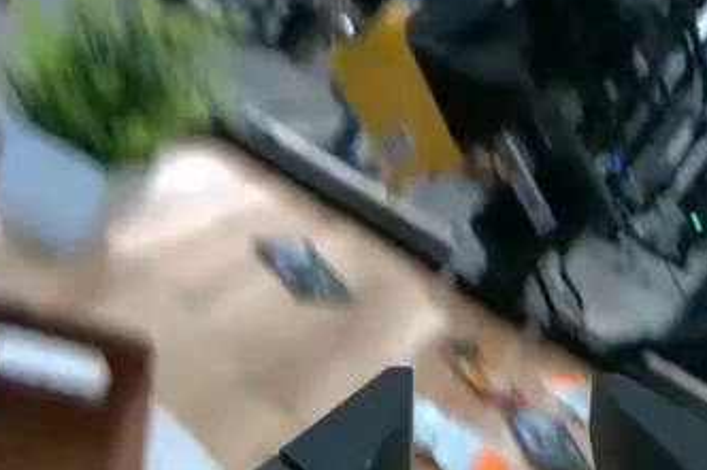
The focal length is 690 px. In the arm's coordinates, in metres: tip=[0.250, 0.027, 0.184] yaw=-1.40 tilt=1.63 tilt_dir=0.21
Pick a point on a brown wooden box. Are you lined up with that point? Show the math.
Brown wooden box: pixel (7, 458)
Where the gripper would land if it went straight down: below the picture
Error right in the picture ≈ -0.118 m
Error up in the picture ≈ 0.137 m
Picture right, in the arm's axes = (cos(yaw), sin(yaw)) = (cos(-1.40), sin(-1.40)) = (0.170, -0.985)
Picture up, in the arm's axes = (-sin(yaw), cos(yaw)) = (0.985, 0.170)
Move = error right * picture right + error up * picture up = -0.118 * (0.170, -0.985) + 0.137 * (0.985, 0.170) = (0.115, 0.140) m
New position = tip + move = (0.250, 0.027) + (0.115, 0.140) = (0.365, 0.167) m
Length of the move = sqrt(0.115^2 + 0.140^2) = 0.181 m
Lined up (within 0.02 m)? 0.181 >= 0.02, so no
